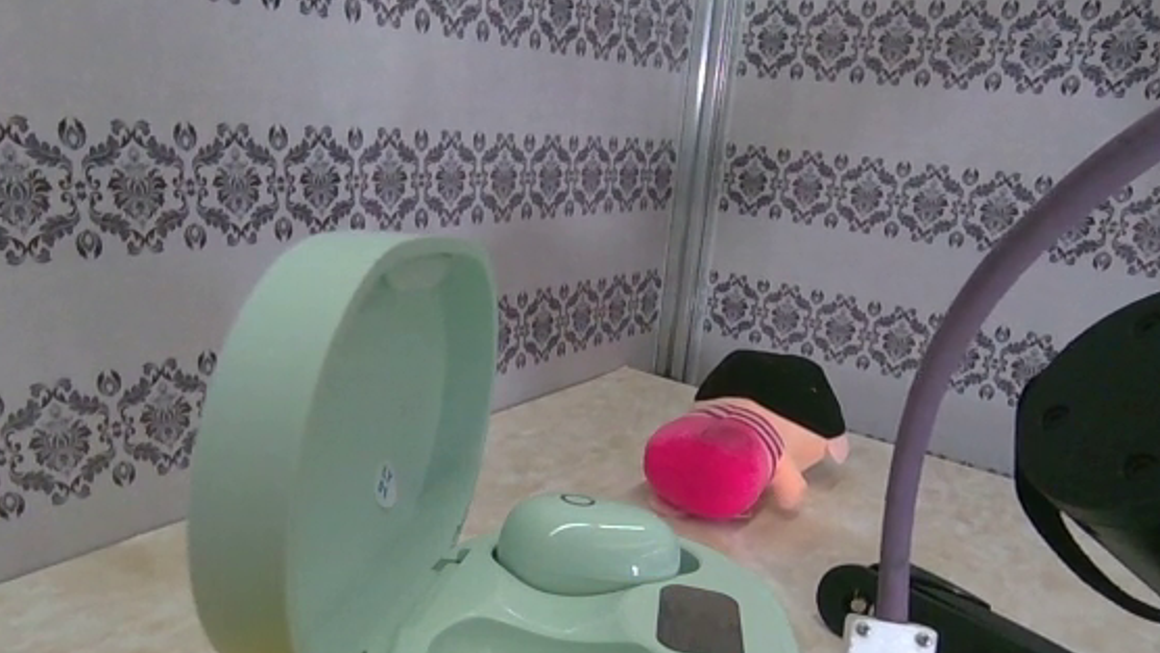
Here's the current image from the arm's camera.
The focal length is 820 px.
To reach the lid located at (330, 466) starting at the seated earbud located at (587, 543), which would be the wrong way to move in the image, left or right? right
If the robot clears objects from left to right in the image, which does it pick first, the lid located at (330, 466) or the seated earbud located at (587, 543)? the lid
